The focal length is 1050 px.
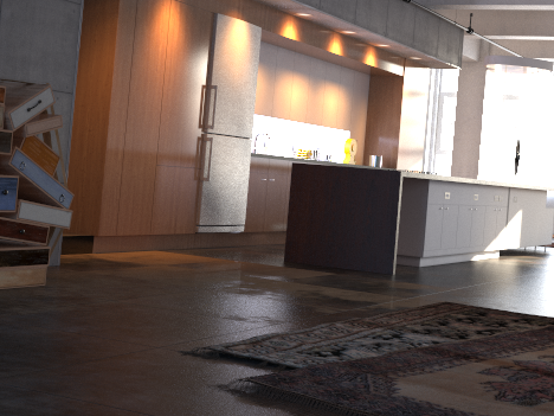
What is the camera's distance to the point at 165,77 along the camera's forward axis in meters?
10.1

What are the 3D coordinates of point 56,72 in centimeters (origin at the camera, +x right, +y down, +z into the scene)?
(-167, -103, 797)

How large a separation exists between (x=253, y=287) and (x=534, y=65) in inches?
334

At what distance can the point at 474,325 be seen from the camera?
21.3 ft

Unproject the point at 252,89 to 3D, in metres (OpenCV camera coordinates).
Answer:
(-0.27, -1.30, 11.49)

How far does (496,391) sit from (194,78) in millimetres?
6753

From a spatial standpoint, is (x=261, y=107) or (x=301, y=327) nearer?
(x=301, y=327)

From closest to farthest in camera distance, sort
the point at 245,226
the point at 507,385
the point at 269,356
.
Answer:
the point at 507,385 < the point at 269,356 < the point at 245,226

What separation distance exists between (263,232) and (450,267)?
230 cm

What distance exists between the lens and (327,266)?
32.9 feet

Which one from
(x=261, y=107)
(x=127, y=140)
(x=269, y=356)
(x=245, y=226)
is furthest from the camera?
(x=261, y=107)

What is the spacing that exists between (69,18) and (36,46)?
430 millimetres

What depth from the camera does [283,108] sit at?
1344 cm

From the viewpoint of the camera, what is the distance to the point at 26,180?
22.2 feet

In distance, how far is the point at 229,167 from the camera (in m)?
11.2

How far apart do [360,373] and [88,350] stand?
1.23 meters

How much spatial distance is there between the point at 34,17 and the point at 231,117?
12.1ft

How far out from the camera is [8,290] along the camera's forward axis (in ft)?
21.4

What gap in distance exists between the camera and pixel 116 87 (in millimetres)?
9431

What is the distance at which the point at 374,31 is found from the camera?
43.4ft

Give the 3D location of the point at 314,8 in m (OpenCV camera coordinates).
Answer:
(0.42, -2.23, 11.65)

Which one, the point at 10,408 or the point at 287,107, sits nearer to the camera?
the point at 10,408

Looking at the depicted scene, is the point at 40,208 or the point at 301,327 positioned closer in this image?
the point at 301,327
